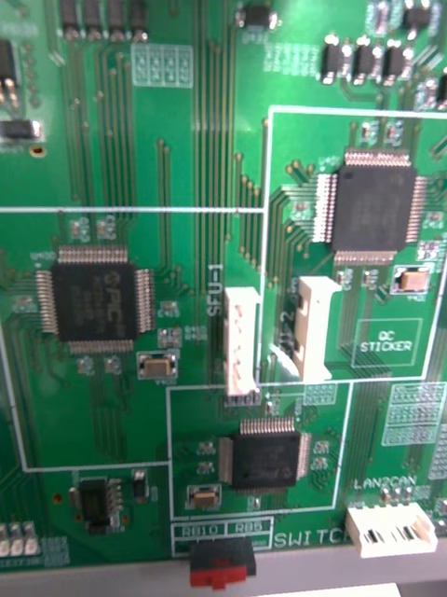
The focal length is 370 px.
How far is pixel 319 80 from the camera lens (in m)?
0.039

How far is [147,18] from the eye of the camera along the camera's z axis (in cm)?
3.6

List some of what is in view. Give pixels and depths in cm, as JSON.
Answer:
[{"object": "board", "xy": [185, 186], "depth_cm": 4.1}]

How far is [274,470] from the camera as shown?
5.4 cm

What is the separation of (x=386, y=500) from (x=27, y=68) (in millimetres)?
76

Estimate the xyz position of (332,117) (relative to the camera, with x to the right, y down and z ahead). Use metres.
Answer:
(0.013, -0.020, 0.040)

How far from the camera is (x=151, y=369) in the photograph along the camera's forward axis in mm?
48

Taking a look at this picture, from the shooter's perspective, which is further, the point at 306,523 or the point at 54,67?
the point at 306,523

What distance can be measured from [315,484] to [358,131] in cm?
5.0

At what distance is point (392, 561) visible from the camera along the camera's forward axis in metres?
0.064

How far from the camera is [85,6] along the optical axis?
3.5cm

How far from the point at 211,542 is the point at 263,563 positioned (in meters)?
0.011

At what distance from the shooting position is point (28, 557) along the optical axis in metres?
0.056

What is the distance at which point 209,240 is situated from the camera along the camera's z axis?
1.70 inches

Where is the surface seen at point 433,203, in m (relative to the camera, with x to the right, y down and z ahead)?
(0.026, -0.012, 0.044)

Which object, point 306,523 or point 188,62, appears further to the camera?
point 306,523
